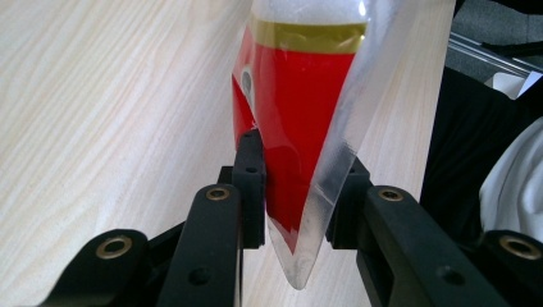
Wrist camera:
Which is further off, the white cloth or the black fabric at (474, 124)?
The black fabric is the more distant one.
